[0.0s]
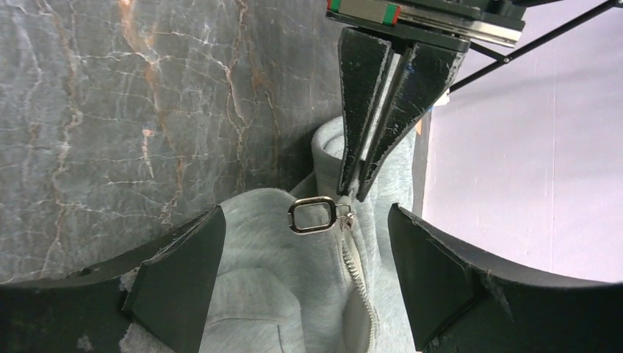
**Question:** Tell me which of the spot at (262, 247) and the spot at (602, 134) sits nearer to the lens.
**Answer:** The spot at (262, 247), it seems.

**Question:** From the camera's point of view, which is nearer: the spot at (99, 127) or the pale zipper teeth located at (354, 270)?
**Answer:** I'd say the spot at (99, 127).

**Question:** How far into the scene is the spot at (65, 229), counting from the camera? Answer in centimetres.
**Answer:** 12.7 centimetres.

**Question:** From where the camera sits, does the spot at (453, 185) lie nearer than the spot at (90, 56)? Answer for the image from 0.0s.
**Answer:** No

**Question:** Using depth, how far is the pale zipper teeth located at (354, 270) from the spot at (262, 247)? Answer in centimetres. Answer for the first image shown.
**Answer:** Close to 5.9 centimetres.

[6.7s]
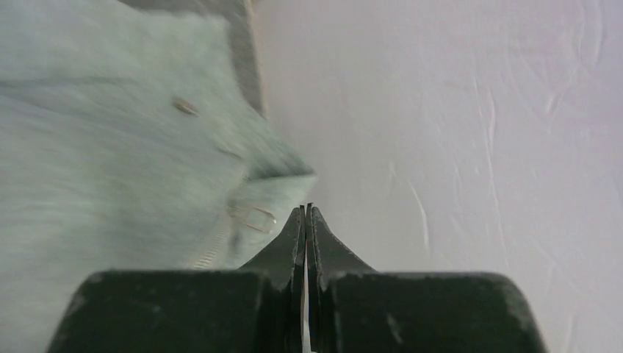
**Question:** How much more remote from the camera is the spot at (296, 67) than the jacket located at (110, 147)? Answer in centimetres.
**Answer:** 15.6 centimetres.

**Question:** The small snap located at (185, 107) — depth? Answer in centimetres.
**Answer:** 31.3 centimetres, roughly.

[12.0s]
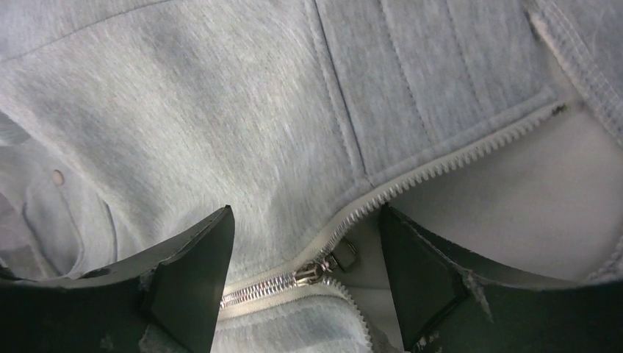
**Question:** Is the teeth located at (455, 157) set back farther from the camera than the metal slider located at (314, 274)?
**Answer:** No

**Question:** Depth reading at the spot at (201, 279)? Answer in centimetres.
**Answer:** Looks like 10.5 centimetres.

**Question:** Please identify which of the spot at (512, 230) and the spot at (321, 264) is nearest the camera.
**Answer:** The spot at (512, 230).

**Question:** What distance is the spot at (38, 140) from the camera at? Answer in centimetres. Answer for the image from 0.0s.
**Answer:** Roughly 11.9 centimetres from the viewpoint.

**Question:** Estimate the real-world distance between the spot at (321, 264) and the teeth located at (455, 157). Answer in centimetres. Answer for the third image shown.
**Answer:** About 7.3 centimetres, straight-line.

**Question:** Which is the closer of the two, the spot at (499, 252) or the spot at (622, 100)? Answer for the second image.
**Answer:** the spot at (622, 100)

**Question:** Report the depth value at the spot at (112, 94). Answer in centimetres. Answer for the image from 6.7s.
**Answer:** 26.0 centimetres from the camera.

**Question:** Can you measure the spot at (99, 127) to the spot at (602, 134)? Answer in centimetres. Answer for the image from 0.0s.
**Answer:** It's about 78.5 centimetres.

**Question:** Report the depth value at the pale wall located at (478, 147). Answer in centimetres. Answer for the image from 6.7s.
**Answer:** About 28.7 centimetres.

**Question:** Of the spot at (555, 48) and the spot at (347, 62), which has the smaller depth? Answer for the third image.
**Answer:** That's the spot at (555, 48).

